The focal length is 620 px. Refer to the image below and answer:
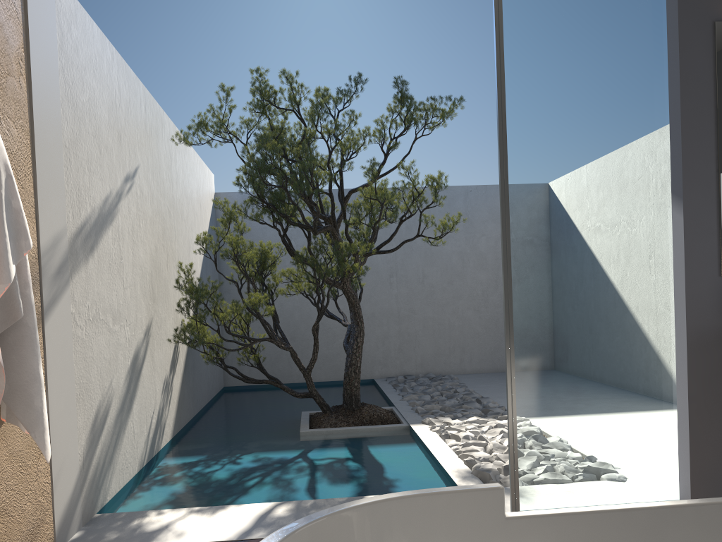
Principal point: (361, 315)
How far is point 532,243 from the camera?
319 cm

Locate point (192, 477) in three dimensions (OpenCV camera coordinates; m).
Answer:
(-1.20, 1.15, 4.46)

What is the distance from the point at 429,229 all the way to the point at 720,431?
20.4ft

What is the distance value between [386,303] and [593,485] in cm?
595

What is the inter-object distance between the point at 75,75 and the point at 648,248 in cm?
332

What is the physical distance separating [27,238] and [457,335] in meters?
7.16

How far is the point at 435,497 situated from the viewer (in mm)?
1467

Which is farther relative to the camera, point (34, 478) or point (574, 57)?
point (574, 57)

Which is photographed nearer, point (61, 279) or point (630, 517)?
point (630, 517)

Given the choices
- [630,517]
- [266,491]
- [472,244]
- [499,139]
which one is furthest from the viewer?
[472,244]

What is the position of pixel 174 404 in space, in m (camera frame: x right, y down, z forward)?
(-1.71, 0.80, 5.72)

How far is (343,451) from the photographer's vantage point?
5.04 meters

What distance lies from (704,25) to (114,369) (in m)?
3.89

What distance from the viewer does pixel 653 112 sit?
3226 mm

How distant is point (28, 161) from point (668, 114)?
319cm

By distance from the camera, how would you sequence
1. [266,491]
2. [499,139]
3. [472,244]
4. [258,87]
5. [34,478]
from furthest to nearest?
1. [472,244]
2. [258,87]
3. [266,491]
4. [499,139]
5. [34,478]

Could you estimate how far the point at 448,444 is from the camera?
4901 mm

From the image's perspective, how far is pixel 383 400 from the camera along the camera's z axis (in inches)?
292

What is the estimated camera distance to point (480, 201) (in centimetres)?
911

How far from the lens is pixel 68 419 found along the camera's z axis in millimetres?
3252

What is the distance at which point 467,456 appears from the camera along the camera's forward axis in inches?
175

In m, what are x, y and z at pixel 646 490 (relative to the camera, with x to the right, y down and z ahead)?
(1.50, 0.91, 3.28)
